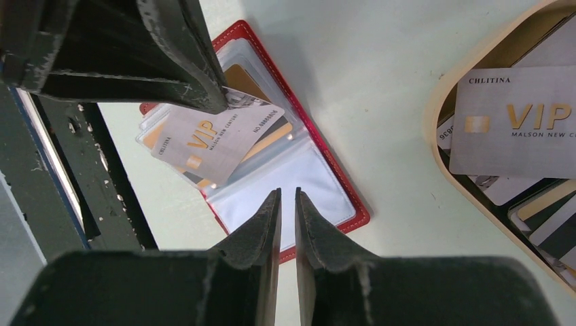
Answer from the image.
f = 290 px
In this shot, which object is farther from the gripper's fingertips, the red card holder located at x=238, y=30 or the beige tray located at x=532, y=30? The beige tray.
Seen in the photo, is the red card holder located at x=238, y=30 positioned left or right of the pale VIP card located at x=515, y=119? Left.
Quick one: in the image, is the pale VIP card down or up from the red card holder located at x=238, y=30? Down.
